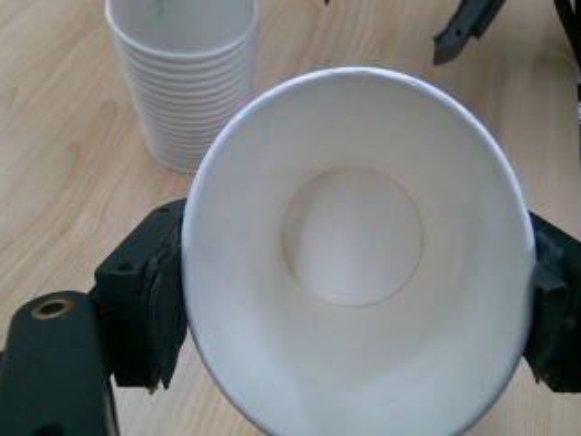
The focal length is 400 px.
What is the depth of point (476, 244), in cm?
9.2
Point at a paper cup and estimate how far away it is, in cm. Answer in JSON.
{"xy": [356, 264], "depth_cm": 12.9}
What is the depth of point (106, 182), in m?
0.249
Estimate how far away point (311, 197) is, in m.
0.125
